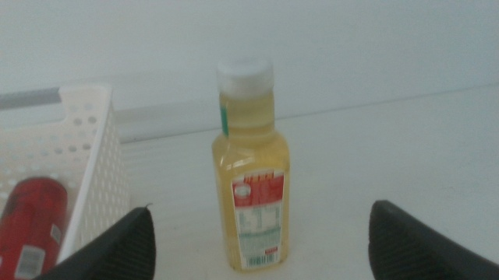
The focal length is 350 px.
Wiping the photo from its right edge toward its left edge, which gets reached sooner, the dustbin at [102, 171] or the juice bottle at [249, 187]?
the juice bottle
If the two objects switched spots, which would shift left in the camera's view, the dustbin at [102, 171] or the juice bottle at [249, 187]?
the juice bottle
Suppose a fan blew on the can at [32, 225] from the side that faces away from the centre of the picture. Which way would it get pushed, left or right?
right
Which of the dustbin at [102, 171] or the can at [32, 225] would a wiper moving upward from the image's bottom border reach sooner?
the can
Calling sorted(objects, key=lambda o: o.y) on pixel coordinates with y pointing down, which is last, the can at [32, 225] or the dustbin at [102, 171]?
the can
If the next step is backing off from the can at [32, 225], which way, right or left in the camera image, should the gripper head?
right
